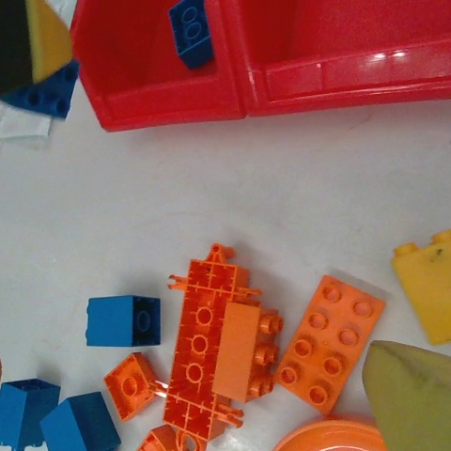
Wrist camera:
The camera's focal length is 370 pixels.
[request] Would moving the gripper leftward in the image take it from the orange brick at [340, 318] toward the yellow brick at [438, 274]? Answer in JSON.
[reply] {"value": "no"}
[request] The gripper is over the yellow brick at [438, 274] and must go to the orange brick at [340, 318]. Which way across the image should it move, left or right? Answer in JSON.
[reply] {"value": "left"}
